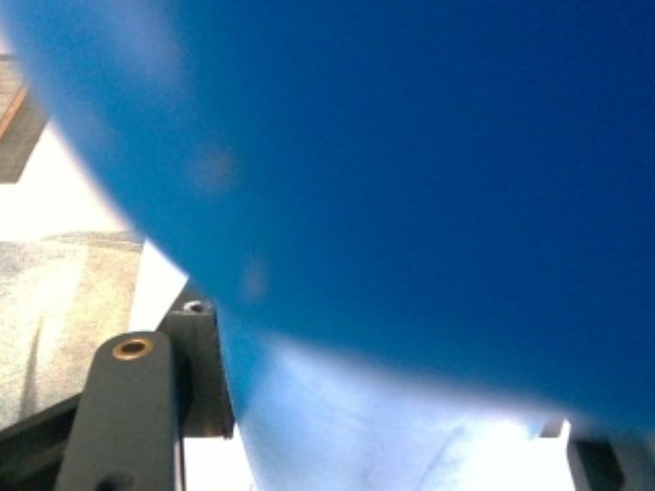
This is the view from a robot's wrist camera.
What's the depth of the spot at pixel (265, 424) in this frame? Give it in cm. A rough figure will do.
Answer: It's about 8 centimeters away.
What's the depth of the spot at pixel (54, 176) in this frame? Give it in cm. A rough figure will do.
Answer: It's about 117 centimeters away.
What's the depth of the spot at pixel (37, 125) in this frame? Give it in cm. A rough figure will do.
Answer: It's about 129 centimeters away.
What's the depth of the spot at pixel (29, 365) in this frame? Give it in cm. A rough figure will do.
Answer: It's about 30 centimeters away.
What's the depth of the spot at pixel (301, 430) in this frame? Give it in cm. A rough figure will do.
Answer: It's about 7 centimeters away.
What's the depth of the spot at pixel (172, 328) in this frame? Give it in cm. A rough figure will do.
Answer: It's about 8 centimeters away.
